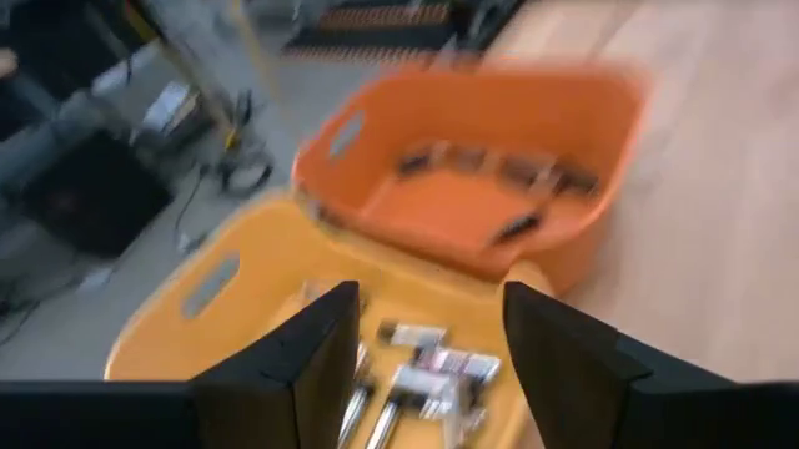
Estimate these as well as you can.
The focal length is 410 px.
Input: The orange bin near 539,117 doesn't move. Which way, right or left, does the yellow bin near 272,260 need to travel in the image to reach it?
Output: right
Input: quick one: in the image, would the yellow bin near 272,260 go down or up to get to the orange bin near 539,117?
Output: up
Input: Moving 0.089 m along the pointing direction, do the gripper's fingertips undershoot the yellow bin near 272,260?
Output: yes
